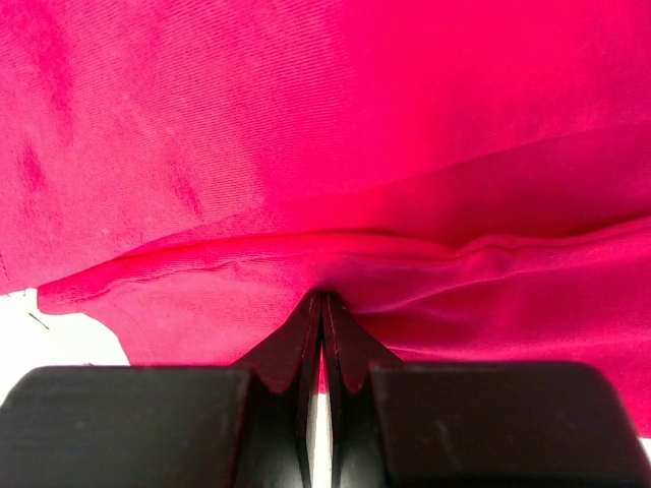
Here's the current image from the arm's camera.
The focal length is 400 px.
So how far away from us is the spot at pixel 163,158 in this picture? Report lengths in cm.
12.8 cm

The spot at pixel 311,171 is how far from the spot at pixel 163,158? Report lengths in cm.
4.9 cm

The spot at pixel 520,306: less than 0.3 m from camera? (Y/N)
Y

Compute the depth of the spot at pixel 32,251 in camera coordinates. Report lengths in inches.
6.2 in

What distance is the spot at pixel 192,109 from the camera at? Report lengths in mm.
118 mm

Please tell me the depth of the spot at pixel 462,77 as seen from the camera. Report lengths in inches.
4.1 in

